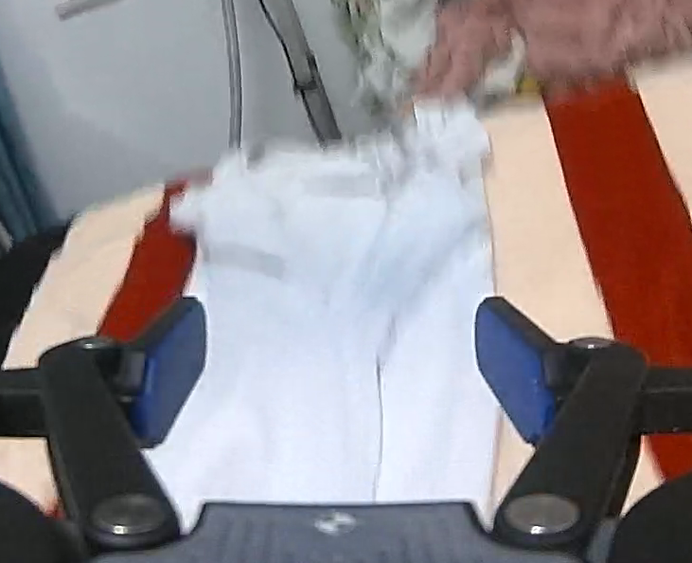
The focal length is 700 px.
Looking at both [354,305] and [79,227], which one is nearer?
[354,305]

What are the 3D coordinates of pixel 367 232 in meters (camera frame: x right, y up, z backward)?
(0.017, 0.037, -0.536)

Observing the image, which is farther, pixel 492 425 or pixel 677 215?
pixel 677 215

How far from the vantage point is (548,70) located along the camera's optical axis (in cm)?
106.9

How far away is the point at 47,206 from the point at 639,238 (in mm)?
1900

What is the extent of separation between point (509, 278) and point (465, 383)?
11.7 centimetres

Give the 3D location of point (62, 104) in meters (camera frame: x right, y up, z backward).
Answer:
(-0.814, 0.482, -1.853)

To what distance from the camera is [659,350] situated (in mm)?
386

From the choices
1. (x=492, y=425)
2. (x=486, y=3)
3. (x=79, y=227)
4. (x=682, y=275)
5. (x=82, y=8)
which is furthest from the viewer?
(x=82, y=8)

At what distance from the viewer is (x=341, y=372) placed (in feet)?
1.424

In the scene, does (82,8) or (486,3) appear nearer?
(486,3)

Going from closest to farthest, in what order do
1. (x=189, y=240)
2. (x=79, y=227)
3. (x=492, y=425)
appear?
(x=492, y=425), (x=189, y=240), (x=79, y=227)

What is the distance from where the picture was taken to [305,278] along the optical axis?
20.35 inches

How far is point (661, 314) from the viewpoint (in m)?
0.409

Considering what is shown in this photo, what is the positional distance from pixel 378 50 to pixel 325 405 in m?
1.043

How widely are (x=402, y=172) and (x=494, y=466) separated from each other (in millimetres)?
310

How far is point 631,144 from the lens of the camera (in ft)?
1.842

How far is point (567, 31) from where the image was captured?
1.018m

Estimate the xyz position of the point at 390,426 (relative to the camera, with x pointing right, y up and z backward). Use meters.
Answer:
(0.025, -0.082, -0.392)

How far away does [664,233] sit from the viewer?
0.471 meters

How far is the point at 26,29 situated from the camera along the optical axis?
174.9 centimetres

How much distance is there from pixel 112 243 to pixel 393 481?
434 mm

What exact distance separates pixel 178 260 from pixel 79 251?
0.138m
